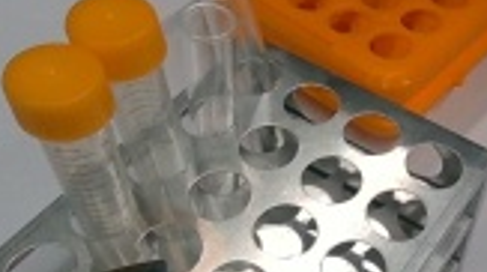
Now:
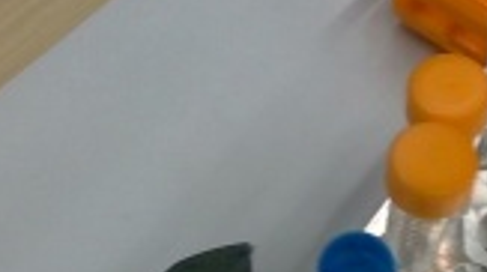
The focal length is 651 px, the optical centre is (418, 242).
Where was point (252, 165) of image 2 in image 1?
[35, 164]
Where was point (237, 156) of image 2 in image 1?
[20, 155]
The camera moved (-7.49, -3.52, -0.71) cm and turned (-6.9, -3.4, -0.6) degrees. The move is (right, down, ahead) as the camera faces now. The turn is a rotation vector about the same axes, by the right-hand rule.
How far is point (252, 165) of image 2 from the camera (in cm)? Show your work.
In image 1: (35, 164)
Lens distortion: small
Without the rotation = (35, 164) rotated by (6.9, 3.4, 0.6) degrees = (79, 83)
Parallax in x = 79 - 252 = -173 px
Pixels from centre = 79 - 418 = -339 px
Depth = (focal length · move right - pixels from centre · move ahead) / parallax = (651 · (-7.49) - (-339) · (-0.71)) / (-173) = (-4875.99 - 240.69) / (-173) = -5116.68 / (-173) = 29.6 cm
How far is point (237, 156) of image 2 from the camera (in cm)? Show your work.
In image 1: (20, 155)
Lens distortion: small
Without the rotation = (20, 155) rotated by (6.9, 3.4, 0.6) degrees = (64, 74)
Parallax in x = 64 - 237 = -173 px
Pixels from centre = 64 - 418 = -354 px
Depth = (focal length · move right - pixels from centre · move ahead) / parallax = (651 · (-7.49) - (-354) · (-0.71)) / (-173) = (-4875.99 - 251.34) / (-173) = -5127.33 / (-173) = 29.6 cm
